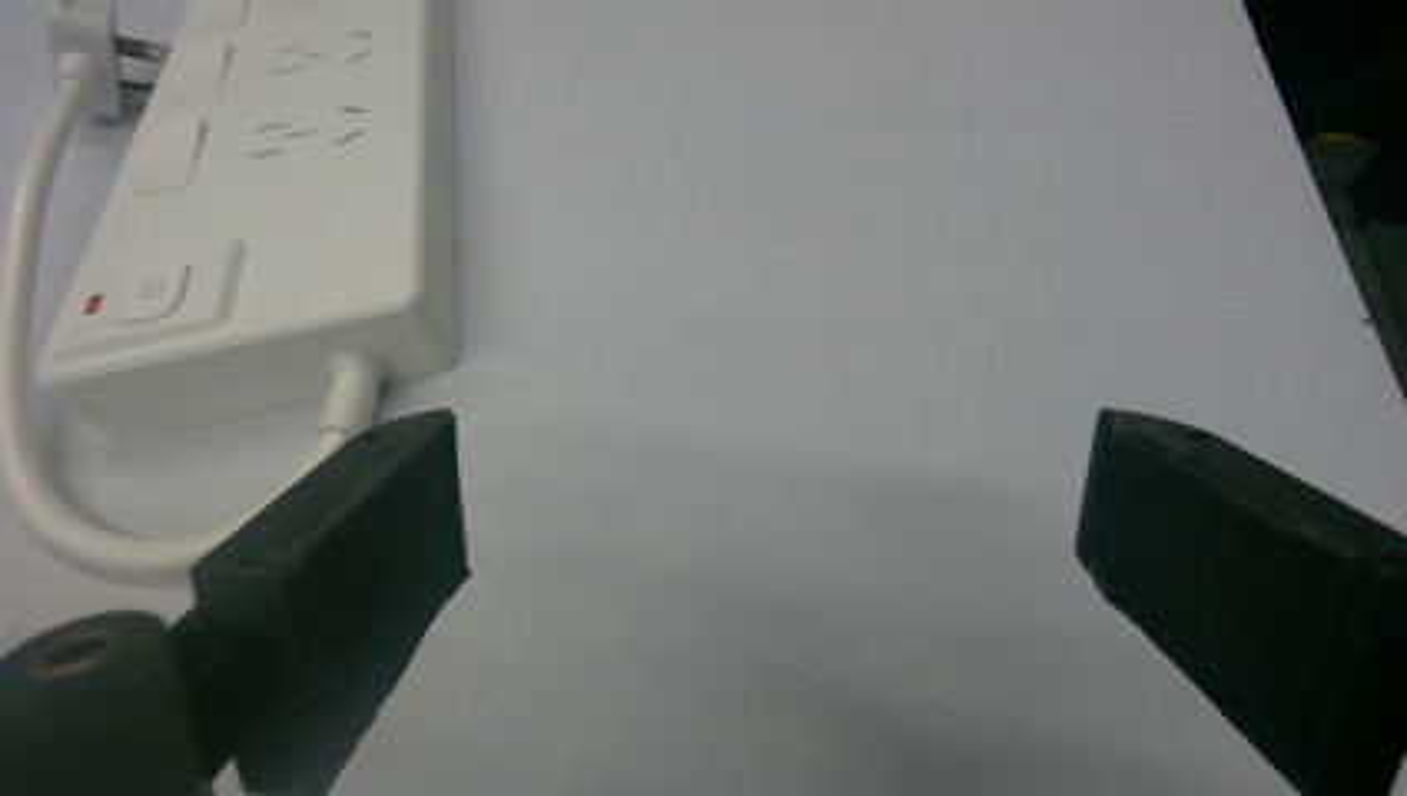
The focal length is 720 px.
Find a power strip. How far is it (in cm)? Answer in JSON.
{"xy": [270, 260], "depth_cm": 17.6}
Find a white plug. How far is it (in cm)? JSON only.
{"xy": [91, 48], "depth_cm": 24.0}
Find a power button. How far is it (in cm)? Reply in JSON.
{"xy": [154, 290], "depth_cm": 16.8}
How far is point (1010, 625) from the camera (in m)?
0.136
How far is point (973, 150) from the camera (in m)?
0.219
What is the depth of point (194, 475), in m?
0.169
